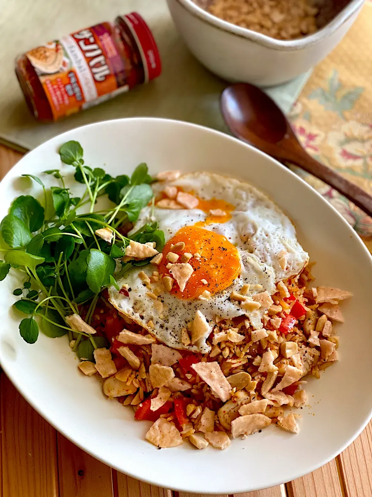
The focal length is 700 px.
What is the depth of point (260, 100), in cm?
50.2
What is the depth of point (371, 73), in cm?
54.1
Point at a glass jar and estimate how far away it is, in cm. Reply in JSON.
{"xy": [88, 67], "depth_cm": 47.3}
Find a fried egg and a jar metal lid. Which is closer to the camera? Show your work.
Fried egg: pixel (213, 258), depth ≈ 40.9 cm
Jar metal lid: pixel (144, 44), depth ≈ 48.3 cm
Comparison: 40.9 < 48.3
Closer: fried egg
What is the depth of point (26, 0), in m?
0.531
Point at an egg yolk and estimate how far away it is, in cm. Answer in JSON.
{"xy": [207, 264], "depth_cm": 40.7}
